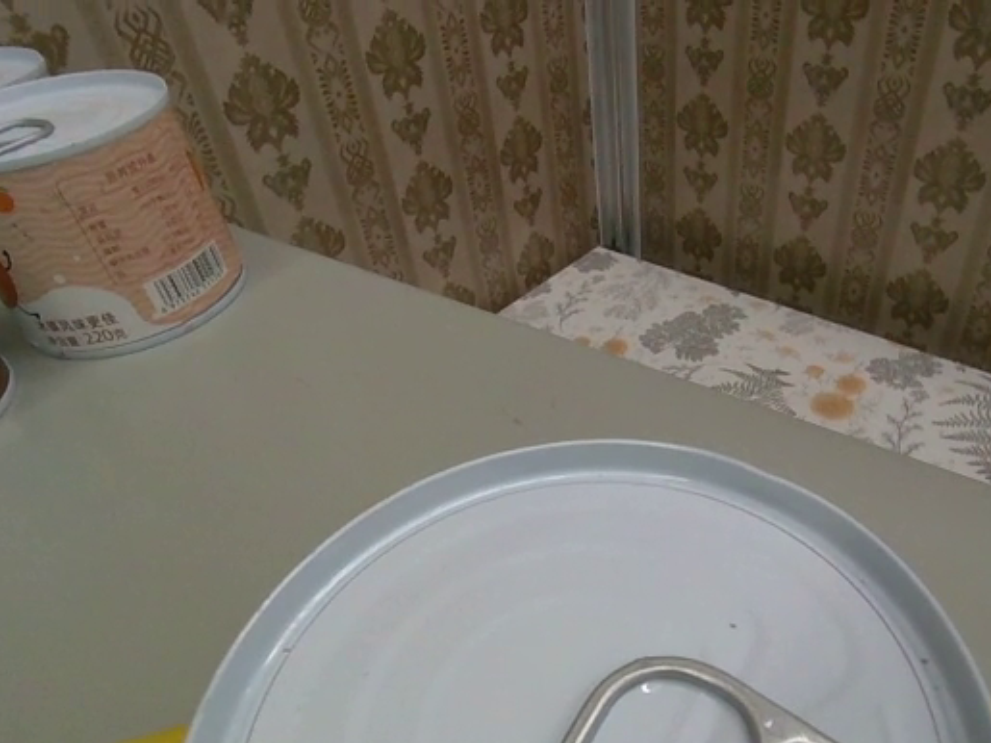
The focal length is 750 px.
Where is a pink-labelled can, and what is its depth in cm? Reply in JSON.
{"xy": [97, 231], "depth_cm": 21.4}
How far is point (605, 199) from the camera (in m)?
0.984
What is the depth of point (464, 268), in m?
0.849
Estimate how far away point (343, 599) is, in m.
0.081
